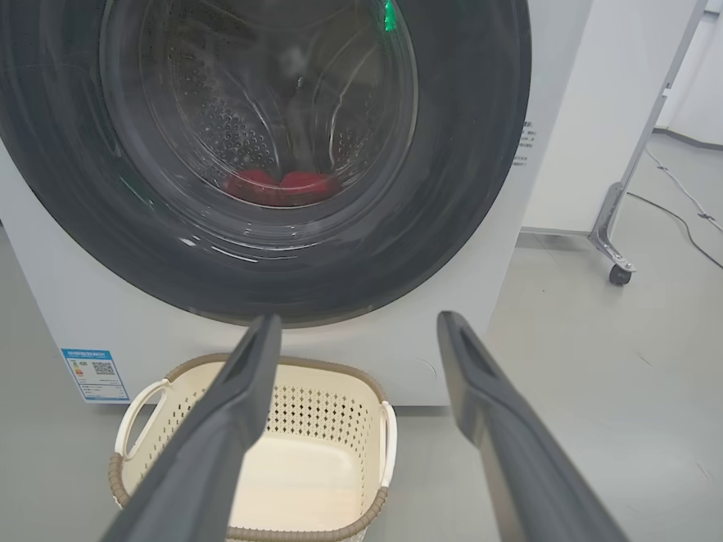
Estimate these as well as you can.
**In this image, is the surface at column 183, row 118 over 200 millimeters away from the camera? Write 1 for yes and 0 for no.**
1

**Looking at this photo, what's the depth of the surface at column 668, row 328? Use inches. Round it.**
37 inches, roughly.

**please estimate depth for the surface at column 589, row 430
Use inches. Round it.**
About 26 inches.

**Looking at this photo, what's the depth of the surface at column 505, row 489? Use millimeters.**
Maybe 63 millimeters.

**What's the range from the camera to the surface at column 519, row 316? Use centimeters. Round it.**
That's 93 centimeters.

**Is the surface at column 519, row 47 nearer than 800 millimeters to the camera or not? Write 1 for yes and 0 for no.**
1

